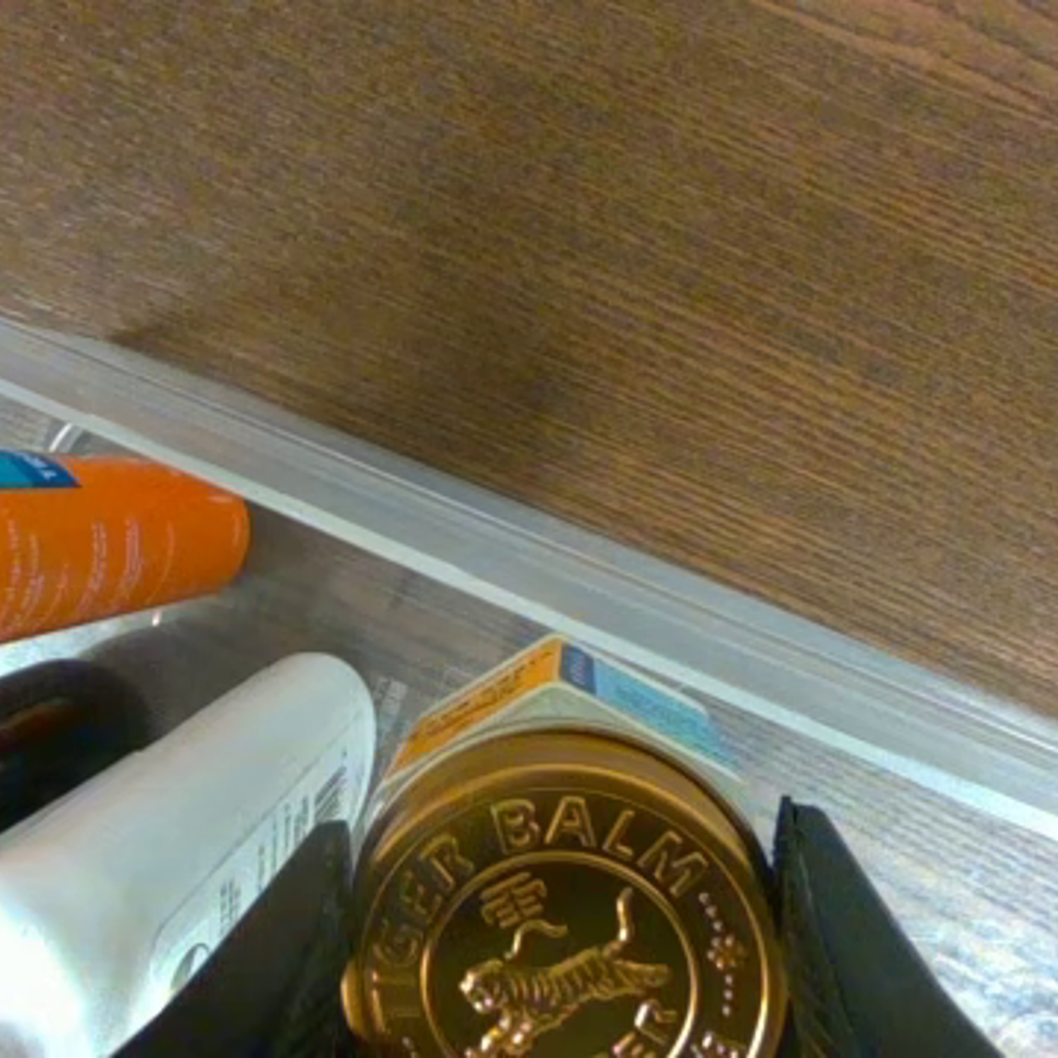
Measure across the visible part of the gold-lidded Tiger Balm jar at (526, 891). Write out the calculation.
True span ≈ 3.2 cm
Edge pixels: (360, 891), (762, 891)
Span in pixels = 762 − 360 = 402 px
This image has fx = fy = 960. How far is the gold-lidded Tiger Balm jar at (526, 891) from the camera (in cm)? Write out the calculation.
Depth = focal length × true span / span in pixels = 960 × 3.2 / 402 = 7.6 cm
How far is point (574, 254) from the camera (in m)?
0.18
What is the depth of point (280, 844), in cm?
13.6
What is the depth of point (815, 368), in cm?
17.3
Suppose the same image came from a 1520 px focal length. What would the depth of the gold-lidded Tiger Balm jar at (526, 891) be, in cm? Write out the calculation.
Depth = focal length × true span / span in pixels = 1520 × 3.2 / 402 = 12.1 cm
